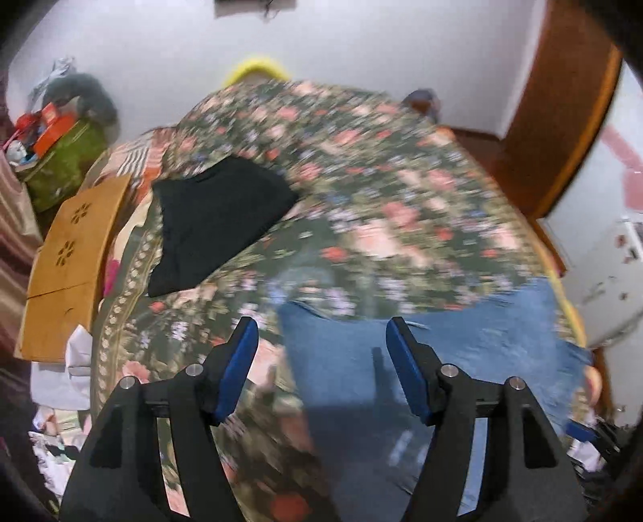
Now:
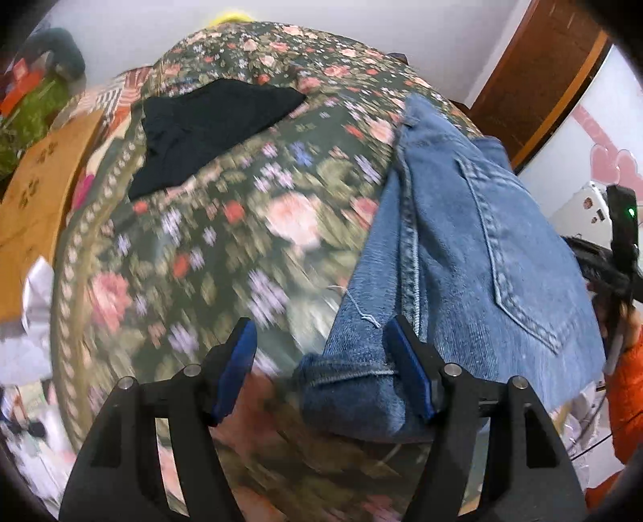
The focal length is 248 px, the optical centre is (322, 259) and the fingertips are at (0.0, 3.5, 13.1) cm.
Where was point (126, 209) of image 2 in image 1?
[145, 307]
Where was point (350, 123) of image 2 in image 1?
[329, 242]
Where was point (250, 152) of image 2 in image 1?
[236, 277]
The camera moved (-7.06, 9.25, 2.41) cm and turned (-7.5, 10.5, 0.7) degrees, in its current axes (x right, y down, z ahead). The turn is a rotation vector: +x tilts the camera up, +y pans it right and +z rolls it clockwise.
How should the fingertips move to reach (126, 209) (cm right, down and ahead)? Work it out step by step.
Match in image 1: (145, 307)
Lens distortion: too large to triangulate
Depth by eye ~ 21.0 cm
Right of the camera ~ -22.1 cm
Down from the camera ~ -5.6 cm
Offset = (right, down, depth) - fingertips = (-22.1, -5.6, 21.0) - (0.0, 3.5, 13.1) = (-22.1, -9.1, 7.9) cm
Between the fingers? no
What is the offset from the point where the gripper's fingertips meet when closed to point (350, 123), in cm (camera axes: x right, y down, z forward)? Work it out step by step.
Match in image 1: (329, 242)
Lens distortion: too large to triangulate
Depth by eye ~ 23.9 cm
Right of the camera ~ 3.0 cm
Down from the camera ~ -14.8 cm
Offset = (right, down, depth) - fingertips = (3.0, -14.8, 23.9) - (0.0, 3.5, 13.1) = (3.0, -18.3, 10.8) cm
Between the fingers? no
